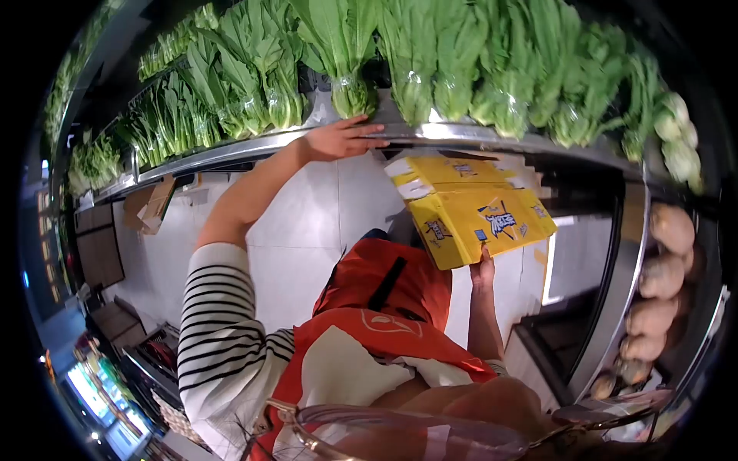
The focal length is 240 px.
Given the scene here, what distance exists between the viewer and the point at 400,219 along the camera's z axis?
4.134 ft

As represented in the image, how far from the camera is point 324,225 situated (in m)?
1.313

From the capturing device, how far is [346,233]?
1.328 m

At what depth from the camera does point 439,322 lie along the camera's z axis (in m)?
0.603

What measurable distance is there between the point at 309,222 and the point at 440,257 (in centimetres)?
93.1

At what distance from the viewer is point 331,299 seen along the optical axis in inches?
22.80

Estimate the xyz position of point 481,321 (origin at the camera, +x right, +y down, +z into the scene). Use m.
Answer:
(0.233, 0.202, 0.467)

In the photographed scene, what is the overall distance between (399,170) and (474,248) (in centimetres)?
35.7

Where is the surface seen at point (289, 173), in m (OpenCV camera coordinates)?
(-0.151, -0.100, 0.373)

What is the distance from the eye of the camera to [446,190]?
2.307 feet

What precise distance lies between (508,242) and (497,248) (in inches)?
2.62

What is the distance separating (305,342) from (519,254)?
1404 mm

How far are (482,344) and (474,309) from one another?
99 millimetres

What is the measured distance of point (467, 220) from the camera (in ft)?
2.130

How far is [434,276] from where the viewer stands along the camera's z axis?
0.707 metres

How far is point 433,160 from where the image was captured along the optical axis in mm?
833

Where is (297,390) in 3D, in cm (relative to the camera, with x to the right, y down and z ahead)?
(-7.5, 14.7, 17.3)
